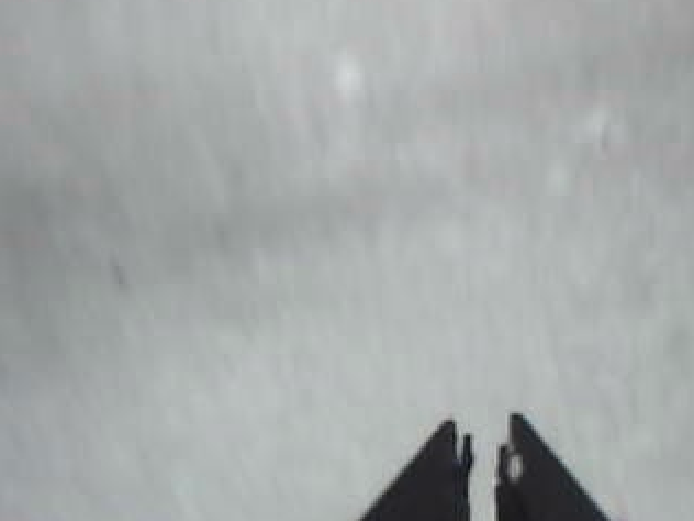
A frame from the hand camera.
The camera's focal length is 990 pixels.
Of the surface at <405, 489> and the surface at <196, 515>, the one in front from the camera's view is the surface at <405, 489>.
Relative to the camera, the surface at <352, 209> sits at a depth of 29.8 cm.
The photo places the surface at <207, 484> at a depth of 28.9 cm.
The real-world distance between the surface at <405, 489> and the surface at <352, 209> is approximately 19.5 cm.
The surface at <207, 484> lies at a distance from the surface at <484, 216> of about 11.0 cm.
